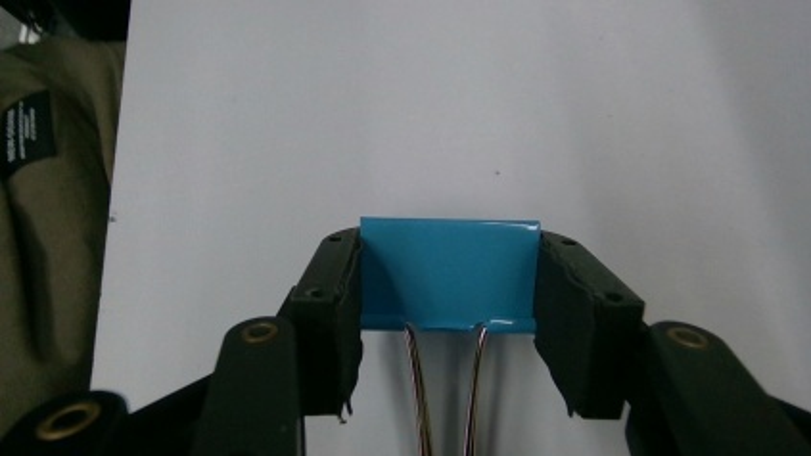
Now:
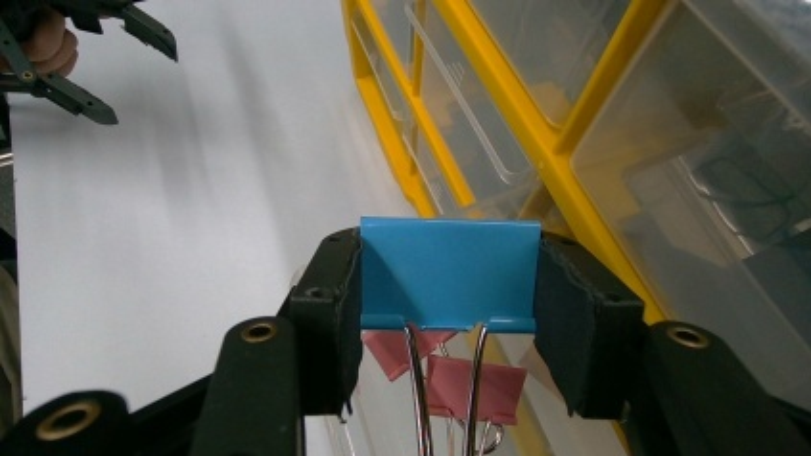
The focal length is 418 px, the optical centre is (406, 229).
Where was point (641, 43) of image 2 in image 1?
out of view
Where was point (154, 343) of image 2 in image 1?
[378, 169]
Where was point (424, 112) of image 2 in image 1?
out of view
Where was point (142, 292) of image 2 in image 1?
[361, 56]
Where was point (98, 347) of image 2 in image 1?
[260, 152]
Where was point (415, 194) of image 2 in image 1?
out of view
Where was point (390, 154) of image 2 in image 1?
out of view
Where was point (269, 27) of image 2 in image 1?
out of view
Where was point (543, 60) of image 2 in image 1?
out of view
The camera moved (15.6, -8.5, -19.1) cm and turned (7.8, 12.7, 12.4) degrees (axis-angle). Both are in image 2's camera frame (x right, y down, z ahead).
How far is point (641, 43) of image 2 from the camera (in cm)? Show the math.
Same point in image 1: out of view, so can't triangulate
Depth by eye ≈ 9.7 cm
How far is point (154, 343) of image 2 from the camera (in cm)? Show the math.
Same point in image 1: (378, 169)
Lens distortion: small
Corrected for the turn = (378, 169) rotated by (-7.8, -12.7, -12.4) degrees = (277, 243)
Shift in x = 277 - 154 = 123 px
Pixels from centre = 277 - 406 = -129 px
Depth = (focal length × move right - pixels from centre × move ahead) / shift = (418 × 15.6 - (-129) × (-19.1)) / 123 = (6520.8 - 2463.9) / 123 = 4056.9 / 123 = 33.0 cm
